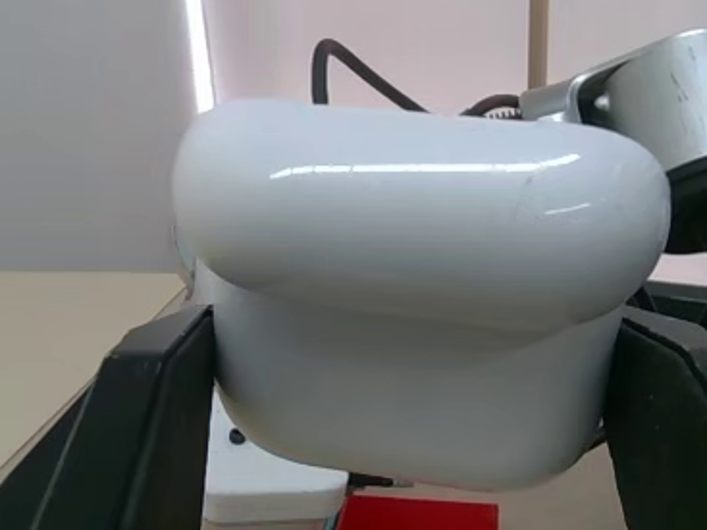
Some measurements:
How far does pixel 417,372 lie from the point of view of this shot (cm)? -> approximately 9.3 centimetres
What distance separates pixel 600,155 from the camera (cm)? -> approximately 8.0 centimetres
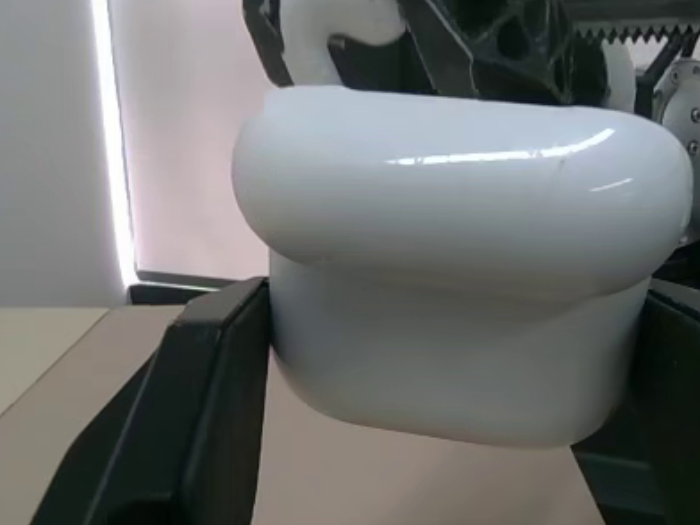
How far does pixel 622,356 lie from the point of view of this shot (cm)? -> approximately 8.9 centimetres
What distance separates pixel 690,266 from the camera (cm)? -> approximately 28.3 centimetres
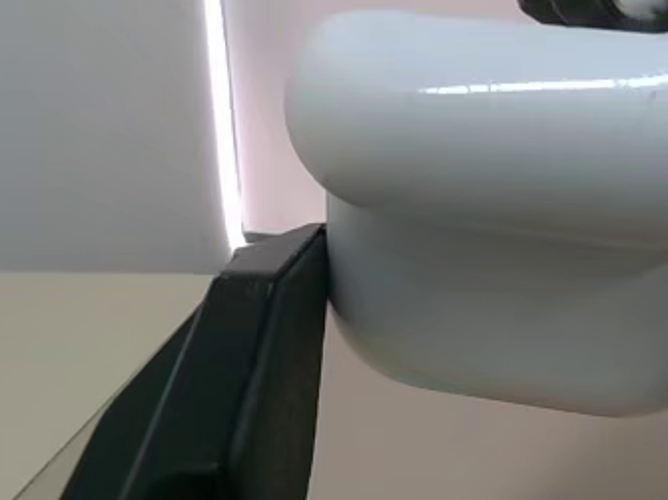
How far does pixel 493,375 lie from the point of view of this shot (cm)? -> approximately 9.5 centimetres
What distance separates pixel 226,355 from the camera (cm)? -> approximately 7.2 centimetres
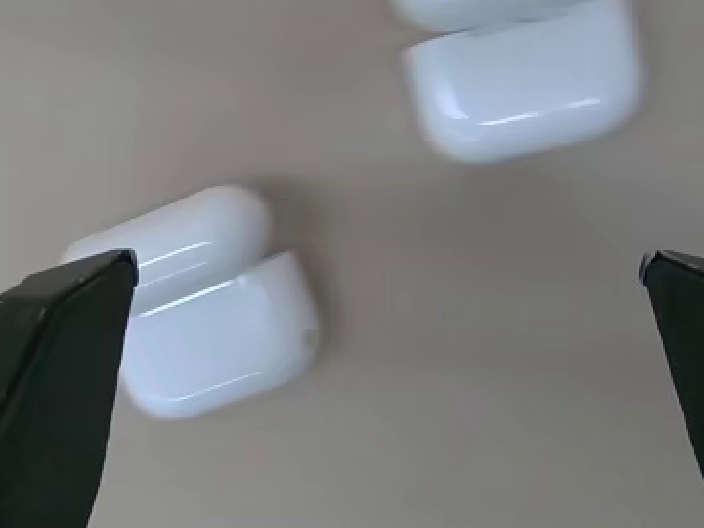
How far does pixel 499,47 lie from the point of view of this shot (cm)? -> approximately 16.2 centimetres
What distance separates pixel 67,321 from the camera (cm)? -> approximately 7.5 centimetres
